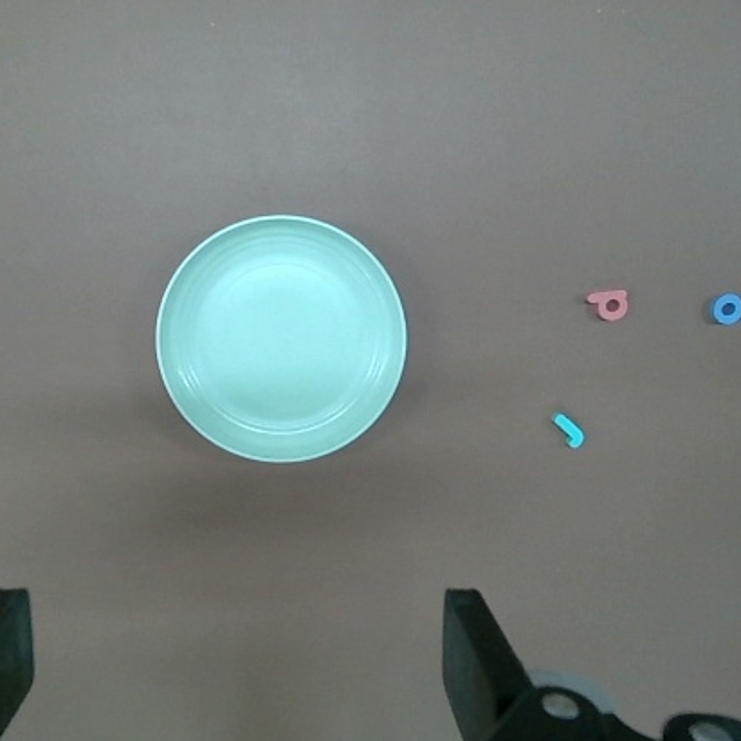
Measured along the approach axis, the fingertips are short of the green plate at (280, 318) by forty-one centimetres.
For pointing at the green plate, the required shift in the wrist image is up.
